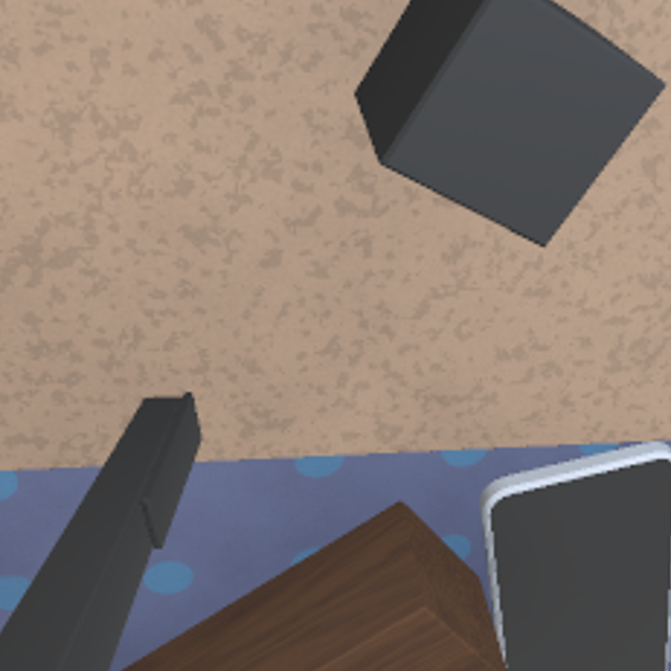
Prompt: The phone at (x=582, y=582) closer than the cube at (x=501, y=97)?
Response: No.

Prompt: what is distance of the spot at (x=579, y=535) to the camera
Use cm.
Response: 30.9 centimeters.

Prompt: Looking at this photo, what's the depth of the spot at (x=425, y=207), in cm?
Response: 13.5 centimeters.

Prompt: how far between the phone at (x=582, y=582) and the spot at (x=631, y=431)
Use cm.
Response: 17.5 centimeters.

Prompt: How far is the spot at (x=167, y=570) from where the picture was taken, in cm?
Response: 30.5 centimeters.

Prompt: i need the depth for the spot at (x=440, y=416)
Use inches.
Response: 6.4 inches.

